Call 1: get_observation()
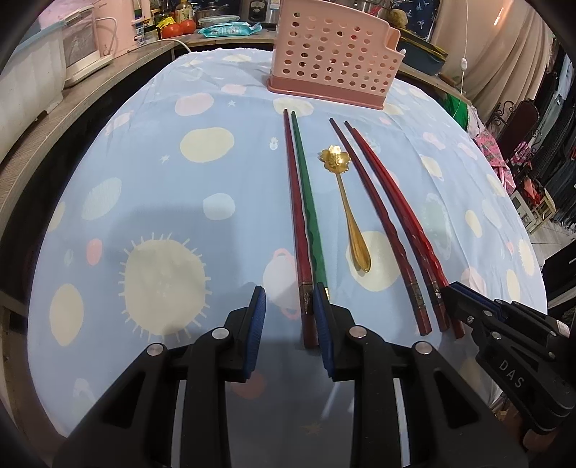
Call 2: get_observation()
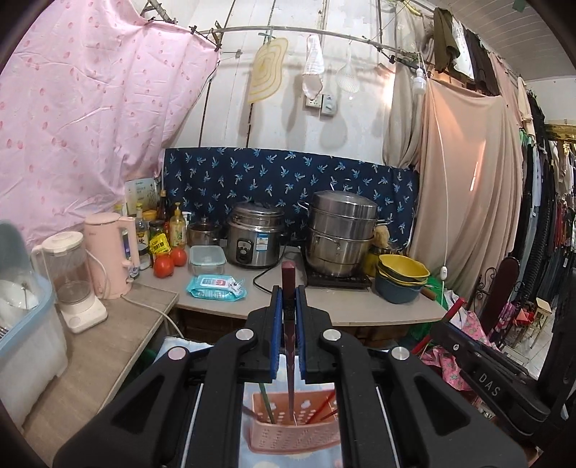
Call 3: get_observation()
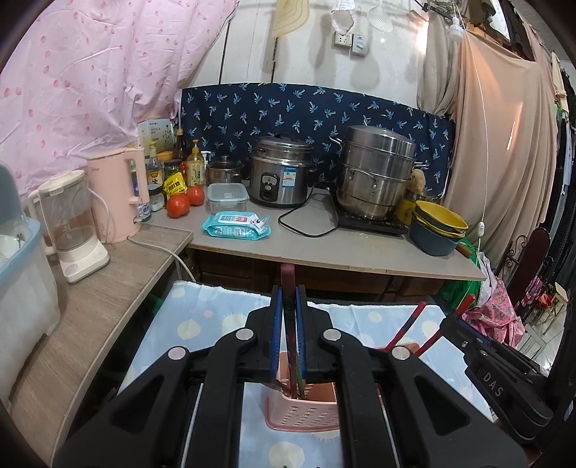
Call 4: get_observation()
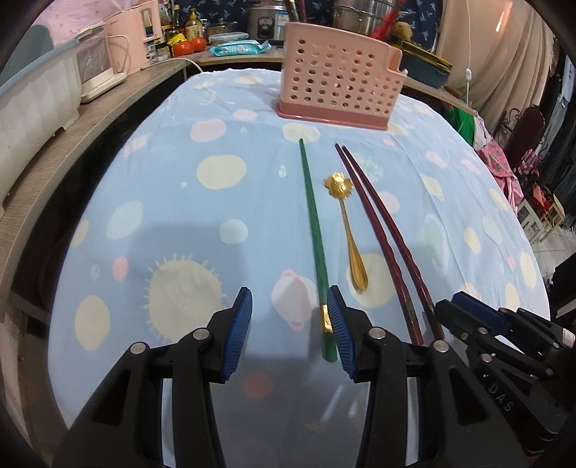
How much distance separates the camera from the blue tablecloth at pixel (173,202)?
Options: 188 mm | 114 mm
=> 188 mm
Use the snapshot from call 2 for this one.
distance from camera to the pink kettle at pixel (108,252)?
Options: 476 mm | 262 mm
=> 476 mm
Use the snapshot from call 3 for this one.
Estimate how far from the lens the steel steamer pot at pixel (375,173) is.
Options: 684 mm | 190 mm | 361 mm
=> 684 mm
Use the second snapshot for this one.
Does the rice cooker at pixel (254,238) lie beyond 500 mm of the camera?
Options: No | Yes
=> Yes
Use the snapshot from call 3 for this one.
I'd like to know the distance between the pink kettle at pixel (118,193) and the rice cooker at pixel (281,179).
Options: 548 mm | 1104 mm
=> 548 mm
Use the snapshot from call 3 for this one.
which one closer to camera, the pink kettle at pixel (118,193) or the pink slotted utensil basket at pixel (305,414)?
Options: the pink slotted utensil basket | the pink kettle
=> the pink slotted utensil basket
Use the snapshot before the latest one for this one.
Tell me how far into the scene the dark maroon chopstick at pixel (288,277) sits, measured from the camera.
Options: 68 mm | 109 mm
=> 109 mm
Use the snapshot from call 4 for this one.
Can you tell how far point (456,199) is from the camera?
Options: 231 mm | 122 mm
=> 231 mm
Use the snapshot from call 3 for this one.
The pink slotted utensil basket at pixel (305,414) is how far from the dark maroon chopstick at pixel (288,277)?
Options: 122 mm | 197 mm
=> 197 mm
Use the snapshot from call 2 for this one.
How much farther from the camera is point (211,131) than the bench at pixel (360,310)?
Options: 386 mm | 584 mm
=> 386 mm
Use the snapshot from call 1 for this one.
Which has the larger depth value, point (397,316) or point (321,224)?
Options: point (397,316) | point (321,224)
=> point (321,224)
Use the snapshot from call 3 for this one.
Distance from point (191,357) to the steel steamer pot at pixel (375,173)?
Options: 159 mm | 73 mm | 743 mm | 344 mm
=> 743 mm
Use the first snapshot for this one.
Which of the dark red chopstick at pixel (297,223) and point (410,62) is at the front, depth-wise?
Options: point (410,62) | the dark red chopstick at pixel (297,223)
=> the dark red chopstick at pixel (297,223)
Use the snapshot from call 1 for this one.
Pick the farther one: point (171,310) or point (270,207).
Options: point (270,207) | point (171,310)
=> point (270,207)
